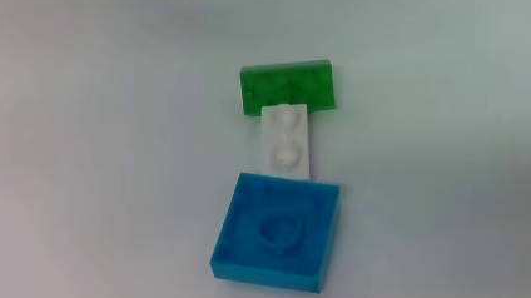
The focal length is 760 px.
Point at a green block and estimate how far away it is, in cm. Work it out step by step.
Location: (286, 89)
Edge pixels: (242, 92), (333, 84)
Apparent size = sqrt((333 - 242)^2 + (92 - 84)^2) = 91 px
Actual size ≈ 3.1 cm
Distance = focal length * actual size / apparent size = 760 * 3.1 / 91 = 25.9 cm
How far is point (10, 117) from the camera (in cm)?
26.7
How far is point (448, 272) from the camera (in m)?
0.23
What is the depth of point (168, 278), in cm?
22.4
